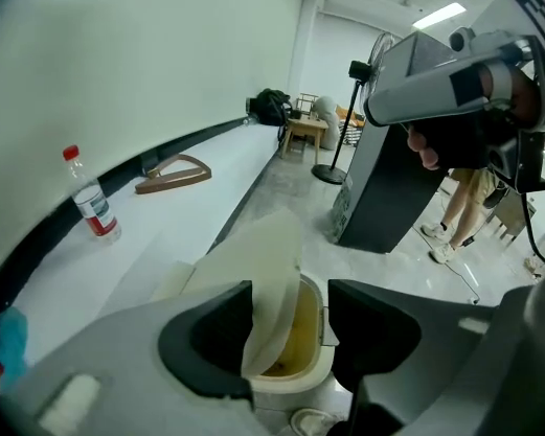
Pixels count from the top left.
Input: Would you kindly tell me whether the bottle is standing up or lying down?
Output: Standing upright
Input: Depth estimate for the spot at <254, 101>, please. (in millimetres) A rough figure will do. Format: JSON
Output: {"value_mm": 1217}
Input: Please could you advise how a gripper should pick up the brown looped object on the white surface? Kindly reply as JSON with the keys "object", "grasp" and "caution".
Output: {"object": "brown looped object", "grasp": "close the fingers gently across one side of the loop", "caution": "lift slowly and avoid knocking the nearby bottle"}
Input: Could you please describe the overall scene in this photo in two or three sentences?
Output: The view looks past dark gripper fingers towards a cream container with a pale panel beside it, in a room with a shiny floor. On the left, a white surface along the wall holds a bottle and a brown, roughly triangular object. Further back there are a fan on a stand, a large dark box, a small wooden table and the legs of a person.
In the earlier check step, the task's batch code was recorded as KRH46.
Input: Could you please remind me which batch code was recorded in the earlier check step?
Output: KRH46
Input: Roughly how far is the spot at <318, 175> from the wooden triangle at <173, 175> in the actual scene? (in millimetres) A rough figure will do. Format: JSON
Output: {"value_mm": 1344}
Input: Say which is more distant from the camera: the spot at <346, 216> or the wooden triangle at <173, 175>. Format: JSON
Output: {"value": "spot at <346, 216>"}
